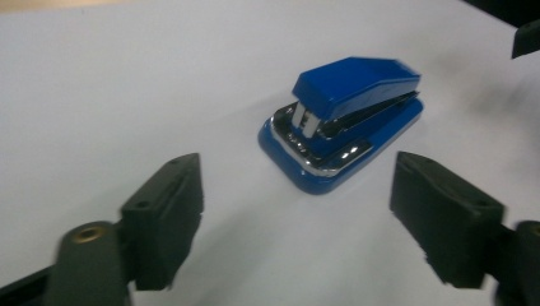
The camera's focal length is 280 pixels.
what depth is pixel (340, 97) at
13.4 centimetres

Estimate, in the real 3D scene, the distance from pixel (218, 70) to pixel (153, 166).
9.8 centimetres

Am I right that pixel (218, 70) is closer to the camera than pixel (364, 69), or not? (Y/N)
N

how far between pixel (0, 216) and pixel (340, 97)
16.2 centimetres

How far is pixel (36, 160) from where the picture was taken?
13.9 centimetres

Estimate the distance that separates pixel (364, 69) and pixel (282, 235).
10.1 centimetres

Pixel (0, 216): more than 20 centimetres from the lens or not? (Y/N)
N

